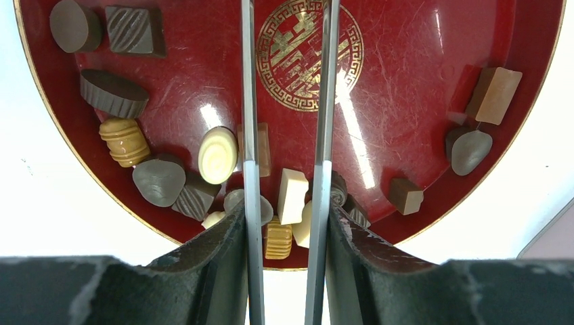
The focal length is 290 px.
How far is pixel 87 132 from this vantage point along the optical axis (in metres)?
0.17

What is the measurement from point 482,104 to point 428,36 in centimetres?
5.9

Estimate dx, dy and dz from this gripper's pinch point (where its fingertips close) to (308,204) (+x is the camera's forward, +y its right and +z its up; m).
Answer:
(0.067, 0.015, -0.011)

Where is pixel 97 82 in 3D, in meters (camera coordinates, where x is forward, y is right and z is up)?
(0.159, -0.107, 0.044)

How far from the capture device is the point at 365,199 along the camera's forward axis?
0.23 m

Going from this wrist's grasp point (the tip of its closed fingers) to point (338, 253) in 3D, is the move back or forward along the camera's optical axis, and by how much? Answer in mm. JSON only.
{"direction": "back", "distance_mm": 59}

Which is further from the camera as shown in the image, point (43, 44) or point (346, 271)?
point (43, 44)

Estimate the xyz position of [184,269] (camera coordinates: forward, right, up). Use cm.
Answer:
(6.0, -2.2, -2.2)

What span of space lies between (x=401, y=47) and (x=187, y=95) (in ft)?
0.47

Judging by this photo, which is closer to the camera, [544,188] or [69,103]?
[69,103]

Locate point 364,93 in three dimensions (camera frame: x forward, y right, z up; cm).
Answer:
(19.9, 5.0, 4.8)

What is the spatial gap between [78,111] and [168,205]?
76 mm

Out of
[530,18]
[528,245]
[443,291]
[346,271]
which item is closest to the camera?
[443,291]

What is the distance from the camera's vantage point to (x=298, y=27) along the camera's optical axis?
178 mm

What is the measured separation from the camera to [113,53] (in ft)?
0.56

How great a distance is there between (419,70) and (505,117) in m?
0.07

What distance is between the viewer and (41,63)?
0.15 meters

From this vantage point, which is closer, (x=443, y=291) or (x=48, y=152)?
(x=443, y=291)

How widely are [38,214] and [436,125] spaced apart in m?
0.29

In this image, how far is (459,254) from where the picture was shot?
272mm

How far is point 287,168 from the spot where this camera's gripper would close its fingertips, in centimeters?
6.5

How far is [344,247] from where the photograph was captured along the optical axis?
0.08m

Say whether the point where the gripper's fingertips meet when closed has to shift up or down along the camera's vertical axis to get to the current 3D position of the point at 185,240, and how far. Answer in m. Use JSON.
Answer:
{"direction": "down", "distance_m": 0.034}

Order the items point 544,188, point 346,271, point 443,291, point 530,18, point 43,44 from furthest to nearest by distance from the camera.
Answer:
point 544,188, point 530,18, point 43,44, point 346,271, point 443,291

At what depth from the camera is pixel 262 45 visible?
0.18 metres

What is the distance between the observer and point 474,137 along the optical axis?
0.20 meters

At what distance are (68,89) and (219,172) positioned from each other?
97 millimetres
